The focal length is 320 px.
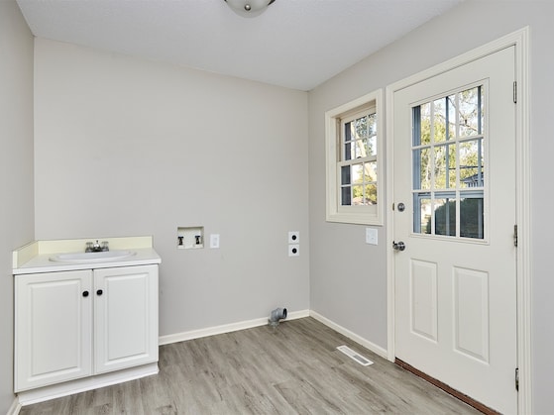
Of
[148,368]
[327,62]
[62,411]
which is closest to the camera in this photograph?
[62,411]

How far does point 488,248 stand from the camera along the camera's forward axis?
182 centimetres

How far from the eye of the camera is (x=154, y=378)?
227 cm

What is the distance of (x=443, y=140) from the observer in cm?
209

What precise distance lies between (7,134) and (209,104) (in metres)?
1.59

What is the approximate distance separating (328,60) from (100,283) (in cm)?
249

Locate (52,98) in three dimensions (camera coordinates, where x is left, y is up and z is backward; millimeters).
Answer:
(1720, 835, -2489)

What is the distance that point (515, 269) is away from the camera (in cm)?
170

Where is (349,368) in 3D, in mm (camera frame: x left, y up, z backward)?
(-541, -1205, -2380)

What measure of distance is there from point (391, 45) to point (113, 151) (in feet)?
7.81

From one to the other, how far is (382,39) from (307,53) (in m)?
0.60

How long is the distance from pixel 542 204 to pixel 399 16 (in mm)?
1458

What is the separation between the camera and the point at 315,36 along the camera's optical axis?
238 cm

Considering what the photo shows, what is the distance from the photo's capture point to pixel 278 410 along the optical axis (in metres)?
1.92

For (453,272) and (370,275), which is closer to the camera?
(453,272)

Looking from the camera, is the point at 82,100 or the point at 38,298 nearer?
the point at 38,298

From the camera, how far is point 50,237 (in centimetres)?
248

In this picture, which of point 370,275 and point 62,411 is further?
point 370,275

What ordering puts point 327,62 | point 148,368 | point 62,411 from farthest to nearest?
1. point 327,62
2. point 148,368
3. point 62,411

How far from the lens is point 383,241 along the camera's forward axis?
2.56 meters

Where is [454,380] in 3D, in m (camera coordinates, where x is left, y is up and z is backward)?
(-1.13, -1.11, -2.02)

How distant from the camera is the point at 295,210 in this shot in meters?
3.50

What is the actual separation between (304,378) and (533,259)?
160cm
